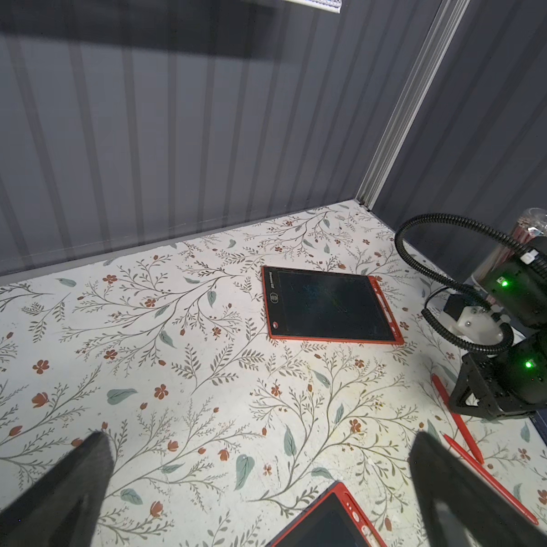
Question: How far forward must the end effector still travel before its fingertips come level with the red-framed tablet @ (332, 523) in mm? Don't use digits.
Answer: one hundred six millimetres

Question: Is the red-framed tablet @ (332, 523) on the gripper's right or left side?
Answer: right

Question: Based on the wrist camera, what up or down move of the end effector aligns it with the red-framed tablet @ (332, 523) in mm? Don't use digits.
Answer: two hundred sixty-one millimetres down

